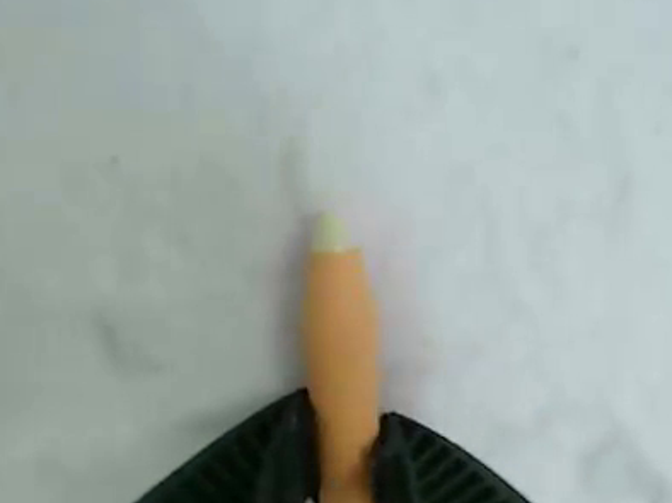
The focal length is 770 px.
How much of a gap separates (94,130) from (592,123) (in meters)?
0.078

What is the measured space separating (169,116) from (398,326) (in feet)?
0.163

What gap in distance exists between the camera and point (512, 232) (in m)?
0.125

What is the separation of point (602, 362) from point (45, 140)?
3.84 inches

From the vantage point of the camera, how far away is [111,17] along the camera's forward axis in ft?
0.394

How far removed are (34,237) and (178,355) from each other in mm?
29

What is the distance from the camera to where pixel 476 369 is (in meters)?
0.129

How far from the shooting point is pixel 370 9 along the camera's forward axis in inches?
4.69

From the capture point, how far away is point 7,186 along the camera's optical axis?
0.125m

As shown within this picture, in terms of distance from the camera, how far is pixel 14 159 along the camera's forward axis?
12.4cm

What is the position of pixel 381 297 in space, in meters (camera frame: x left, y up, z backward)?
(-0.008, -0.008, -0.128)

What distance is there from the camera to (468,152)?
0.123m

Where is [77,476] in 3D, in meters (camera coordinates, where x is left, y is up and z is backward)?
(0.045, -0.039, -0.134)

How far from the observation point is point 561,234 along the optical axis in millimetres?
124

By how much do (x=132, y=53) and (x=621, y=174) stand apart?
0.079 m

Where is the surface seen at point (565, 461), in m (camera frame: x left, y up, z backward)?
(-0.040, -0.037, -0.132)

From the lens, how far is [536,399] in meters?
0.130
